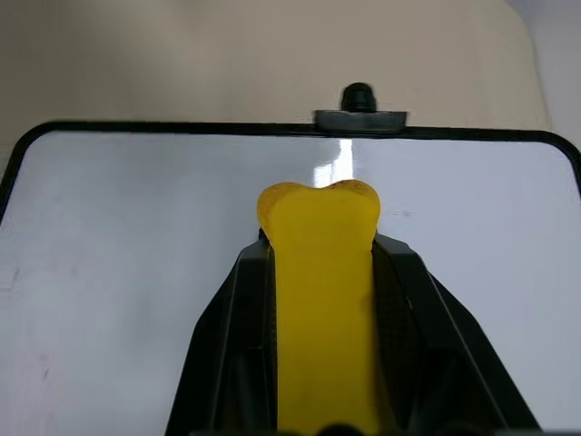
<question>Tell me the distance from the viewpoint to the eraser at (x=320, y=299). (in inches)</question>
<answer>It's about 3.3 in away.</answer>
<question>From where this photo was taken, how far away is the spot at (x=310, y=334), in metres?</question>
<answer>About 0.080 m from the camera.</answer>
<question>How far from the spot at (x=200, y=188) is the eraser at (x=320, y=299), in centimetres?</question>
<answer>approx 5.2 cm</answer>
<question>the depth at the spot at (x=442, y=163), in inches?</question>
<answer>4.6 in from the camera.</answer>
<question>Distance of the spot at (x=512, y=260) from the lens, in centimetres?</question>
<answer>The camera is 10.5 cm from the spot at (x=512, y=260).</answer>
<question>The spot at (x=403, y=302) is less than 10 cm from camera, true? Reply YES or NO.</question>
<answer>YES.</answer>
